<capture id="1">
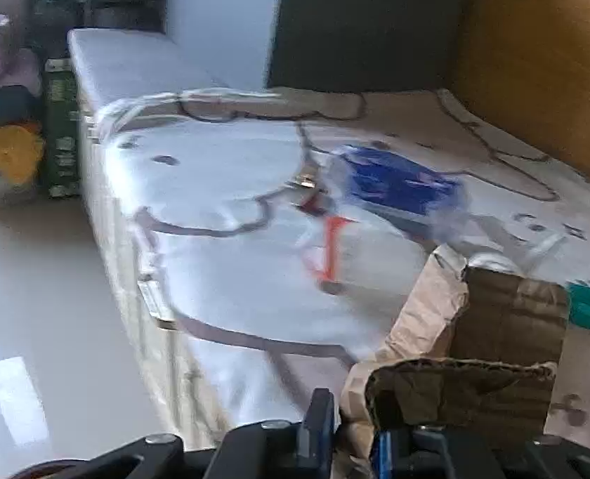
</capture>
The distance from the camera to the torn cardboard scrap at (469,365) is 13.3 cm.
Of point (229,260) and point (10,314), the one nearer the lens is point (229,260).
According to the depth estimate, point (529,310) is 15.9 cm from the camera.
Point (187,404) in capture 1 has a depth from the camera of 59.1 cm.
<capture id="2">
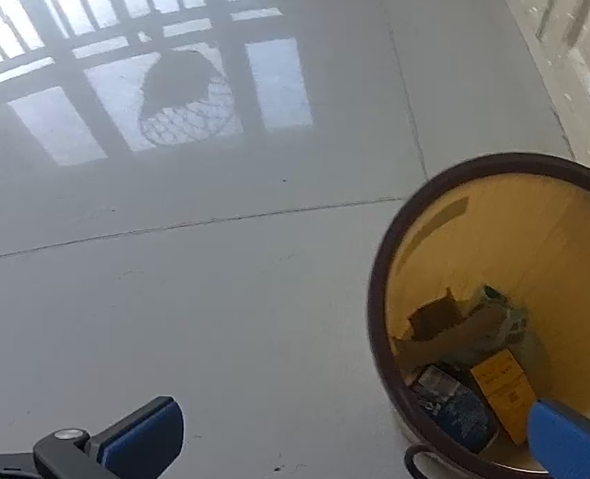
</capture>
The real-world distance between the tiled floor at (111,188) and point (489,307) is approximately 52.9 cm.
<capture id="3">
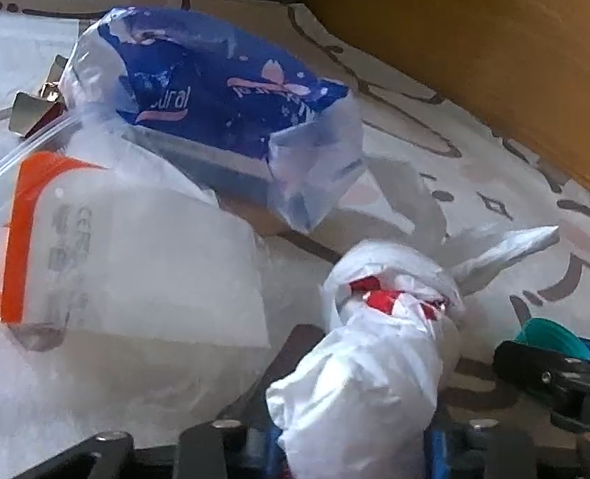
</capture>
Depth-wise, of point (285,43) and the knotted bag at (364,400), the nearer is the knotted bag at (364,400).
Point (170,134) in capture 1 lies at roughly 62.1 cm from the camera.
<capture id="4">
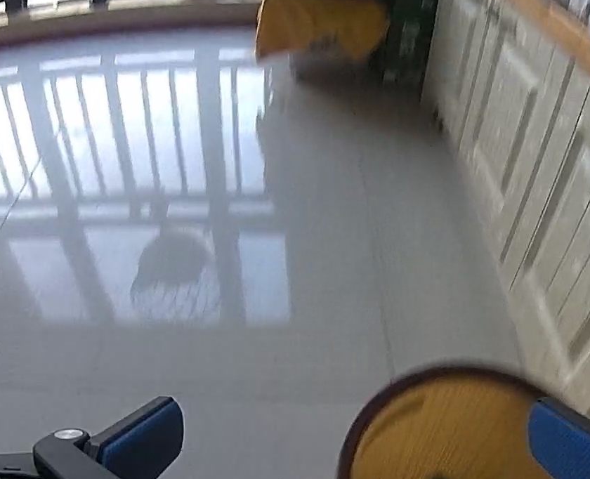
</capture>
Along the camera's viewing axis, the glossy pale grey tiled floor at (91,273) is 91.7 cm out.
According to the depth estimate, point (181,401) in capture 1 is 62.3 cm from the camera.
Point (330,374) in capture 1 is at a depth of 32.4 cm.
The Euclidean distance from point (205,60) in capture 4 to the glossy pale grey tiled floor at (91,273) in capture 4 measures 94.6 cm.
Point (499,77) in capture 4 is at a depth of 84.0 cm.
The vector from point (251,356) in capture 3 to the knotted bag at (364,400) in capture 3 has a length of 7.8 cm.
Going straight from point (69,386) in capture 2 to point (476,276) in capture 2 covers 49.7 cm.
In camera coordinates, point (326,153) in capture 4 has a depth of 119.9 cm.
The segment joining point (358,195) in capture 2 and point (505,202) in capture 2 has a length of 27.6 cm.
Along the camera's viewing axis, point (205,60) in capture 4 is 161.4 cm out.
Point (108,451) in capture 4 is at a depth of 10.2 cm.
